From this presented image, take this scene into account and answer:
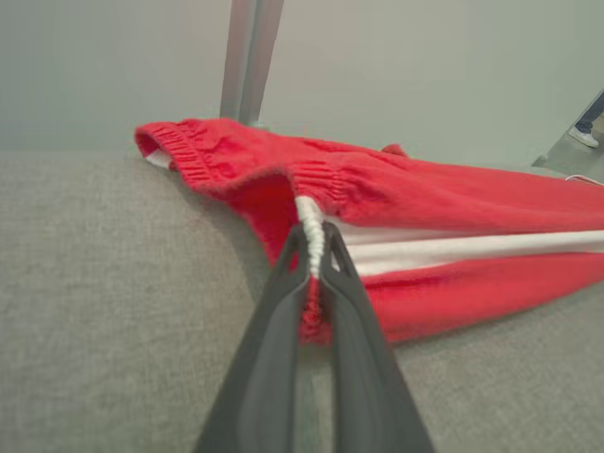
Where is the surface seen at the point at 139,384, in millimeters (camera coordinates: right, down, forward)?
(-46, 45, 89)

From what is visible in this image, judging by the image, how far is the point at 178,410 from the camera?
0.286 ft

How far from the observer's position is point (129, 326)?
0.10 meters

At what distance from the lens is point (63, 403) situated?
0.08 meters

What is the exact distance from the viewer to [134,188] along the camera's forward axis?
0.14 metres

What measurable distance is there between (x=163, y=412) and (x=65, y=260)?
0.211 ft

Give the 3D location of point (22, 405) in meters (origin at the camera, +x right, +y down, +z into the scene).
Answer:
(-0.072, 0.046, 0.077)

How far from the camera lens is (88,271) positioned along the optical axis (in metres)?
0.11

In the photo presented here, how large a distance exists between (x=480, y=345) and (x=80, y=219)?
178 mm

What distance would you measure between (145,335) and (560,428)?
0.16m

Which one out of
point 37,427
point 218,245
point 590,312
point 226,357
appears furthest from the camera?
point 590,312

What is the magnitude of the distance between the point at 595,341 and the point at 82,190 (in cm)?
27.0

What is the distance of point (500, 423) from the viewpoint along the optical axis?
112mm

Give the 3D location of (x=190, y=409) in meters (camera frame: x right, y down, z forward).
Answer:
(-0.032, 0.052, 0.088)

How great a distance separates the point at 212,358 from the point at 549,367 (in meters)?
0.15

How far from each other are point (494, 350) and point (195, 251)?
139 mm

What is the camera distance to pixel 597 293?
19.9cm

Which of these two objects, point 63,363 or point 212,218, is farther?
point 212,218

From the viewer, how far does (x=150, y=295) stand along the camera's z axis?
0.356 ft

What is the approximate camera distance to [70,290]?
101mm

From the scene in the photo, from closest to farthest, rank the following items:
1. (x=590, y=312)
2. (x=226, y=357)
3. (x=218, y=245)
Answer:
1. (x=226, y=357)
2. (x=218, y=245)
3. (x=590, y=312)

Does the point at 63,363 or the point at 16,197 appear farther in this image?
the point at 16,197
